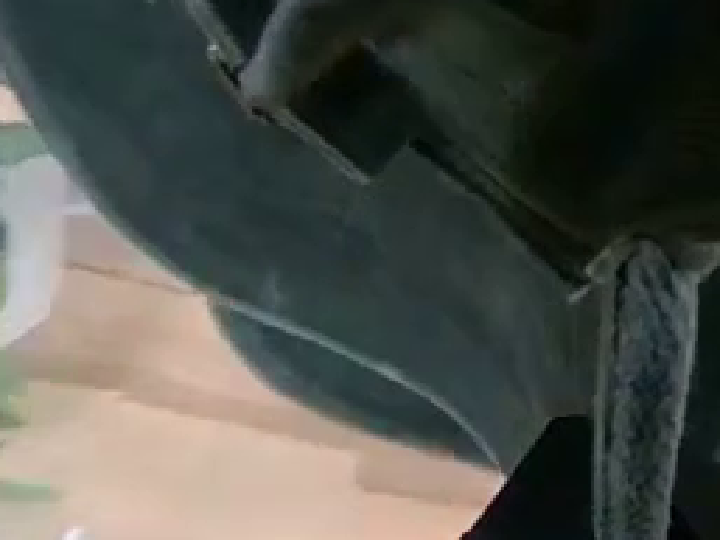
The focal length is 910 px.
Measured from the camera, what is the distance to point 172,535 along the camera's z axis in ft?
1.124

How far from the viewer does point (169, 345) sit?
32.7 centimetres

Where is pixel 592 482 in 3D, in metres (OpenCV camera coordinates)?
(0.022, 0.020, 0.082)

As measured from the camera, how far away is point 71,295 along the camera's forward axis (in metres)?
0.332

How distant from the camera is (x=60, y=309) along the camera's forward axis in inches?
13.17

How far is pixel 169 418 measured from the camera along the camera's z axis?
1.091ft

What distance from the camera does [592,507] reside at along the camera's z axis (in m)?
0.077

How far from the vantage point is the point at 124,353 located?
1.089 feet

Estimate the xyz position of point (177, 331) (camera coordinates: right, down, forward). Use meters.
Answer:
(-0.059, 0.021, 0.324)

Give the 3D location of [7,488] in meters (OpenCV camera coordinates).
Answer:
(-0.125, 0.080, 0.355)

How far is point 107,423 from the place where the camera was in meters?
0.340

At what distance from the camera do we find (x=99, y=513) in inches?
13.71
